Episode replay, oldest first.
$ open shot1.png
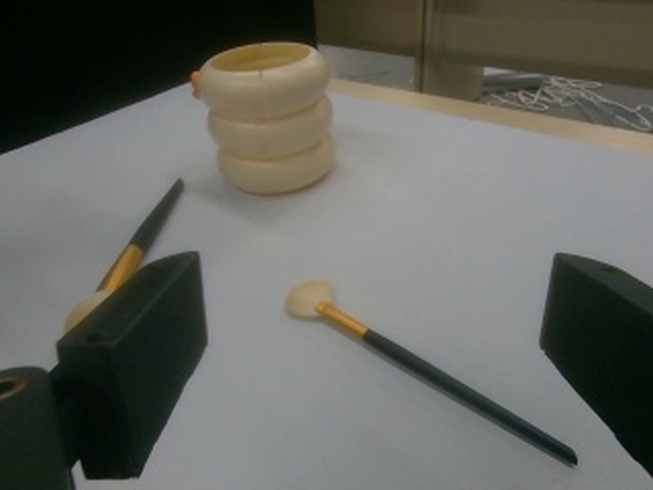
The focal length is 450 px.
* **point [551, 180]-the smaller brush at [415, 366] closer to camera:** The smaller brush at [415, 366].
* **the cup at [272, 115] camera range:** 323 mm.
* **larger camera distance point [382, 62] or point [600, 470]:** Point [382, 62].
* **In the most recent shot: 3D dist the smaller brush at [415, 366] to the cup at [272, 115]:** 203 mm.
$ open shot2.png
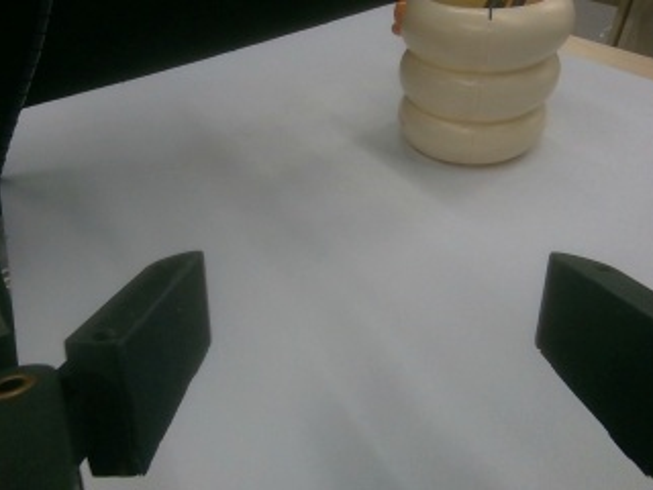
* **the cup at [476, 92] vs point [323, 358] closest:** Point [323, 358].
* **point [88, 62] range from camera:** 462 mm.
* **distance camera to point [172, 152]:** 348 mm.
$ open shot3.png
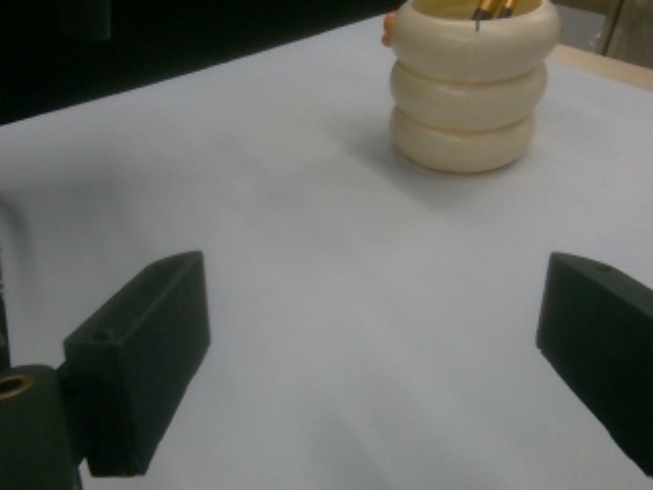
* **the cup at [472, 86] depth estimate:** 262 mm.
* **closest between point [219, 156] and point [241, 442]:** Point [241, 442].
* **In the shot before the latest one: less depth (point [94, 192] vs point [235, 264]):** Point [235, 264].
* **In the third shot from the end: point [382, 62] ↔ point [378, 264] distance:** 2272 mm.
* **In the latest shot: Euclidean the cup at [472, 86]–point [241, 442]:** 228 mm.
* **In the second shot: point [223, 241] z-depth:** 269 mm.
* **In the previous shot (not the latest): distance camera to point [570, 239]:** 246 mm.
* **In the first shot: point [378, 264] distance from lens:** 289 mm.
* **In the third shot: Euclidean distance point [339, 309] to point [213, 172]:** 164 mm.
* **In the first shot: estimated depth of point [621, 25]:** 1306 mm.
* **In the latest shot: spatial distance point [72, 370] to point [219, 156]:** 302 mm.
